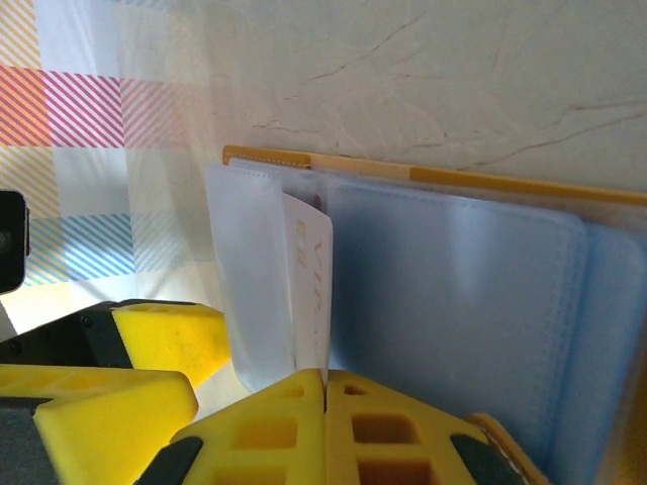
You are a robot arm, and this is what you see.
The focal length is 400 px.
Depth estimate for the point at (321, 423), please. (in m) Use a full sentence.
Along the camera's viewing axis, the point at (321, 423) is 0.067 metres out.

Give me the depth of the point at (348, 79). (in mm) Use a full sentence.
The estimated depth of the point at (348, 79) from the camera is 103 millimetres.

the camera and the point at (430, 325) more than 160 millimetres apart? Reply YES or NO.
NO

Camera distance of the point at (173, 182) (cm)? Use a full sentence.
Relative to the camera, the point at (173, 182) sits at a depth of 27.7 centimetres.

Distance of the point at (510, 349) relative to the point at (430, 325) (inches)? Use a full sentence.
The point at (430, 325) and the point at (510, 349) sit about 0.7 inches from each other.

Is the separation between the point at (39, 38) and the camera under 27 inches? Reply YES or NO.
YES

